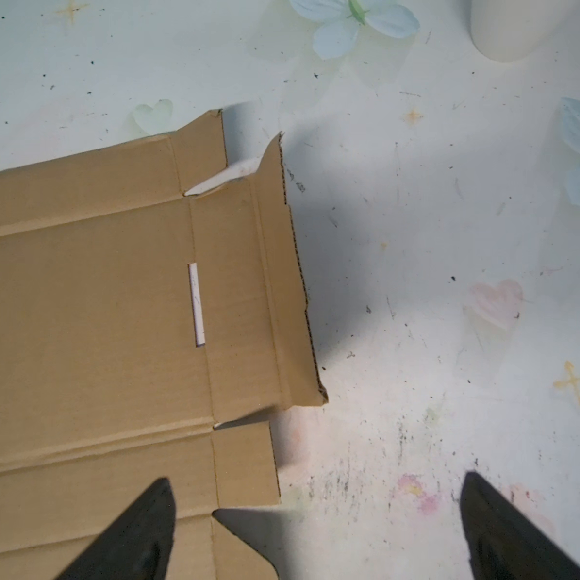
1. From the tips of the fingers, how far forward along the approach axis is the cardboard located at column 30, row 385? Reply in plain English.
Roughly 4.8 inches.
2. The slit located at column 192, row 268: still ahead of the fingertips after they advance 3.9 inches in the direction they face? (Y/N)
Y
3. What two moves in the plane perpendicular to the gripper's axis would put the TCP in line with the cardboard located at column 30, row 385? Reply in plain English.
It's 8.0 inches left and 2.7 inches down.
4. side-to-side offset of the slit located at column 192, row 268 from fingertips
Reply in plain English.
Around 3.5 inches left.
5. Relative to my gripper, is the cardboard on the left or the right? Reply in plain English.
My answer: left.
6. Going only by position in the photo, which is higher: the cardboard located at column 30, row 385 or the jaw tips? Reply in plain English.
In the photo, the cardboard located at column 30, row 385 appears higher than the jaw tips.
